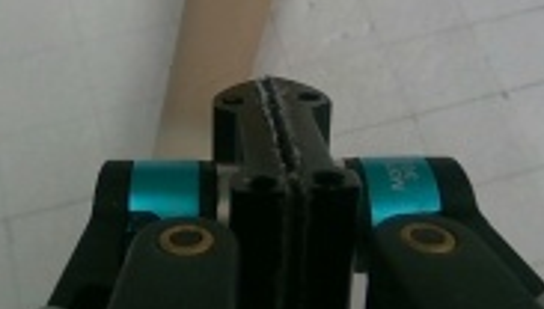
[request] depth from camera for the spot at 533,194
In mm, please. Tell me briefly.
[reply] The spot at 533,194 has a depth from the camera of 151 mm.
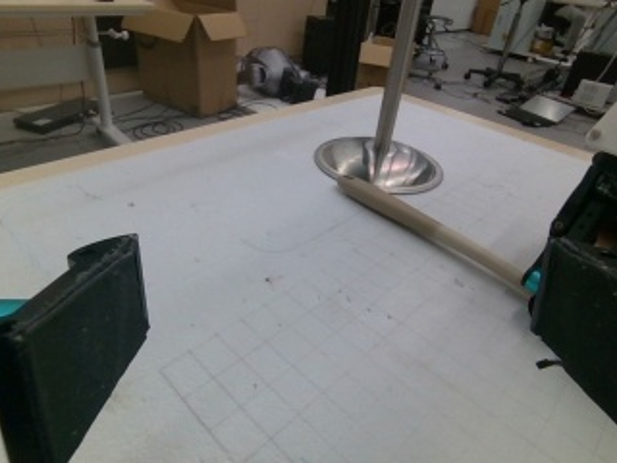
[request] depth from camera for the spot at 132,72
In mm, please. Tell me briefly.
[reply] The spot at 132,72 has a depth from the camera of 2357 mm.
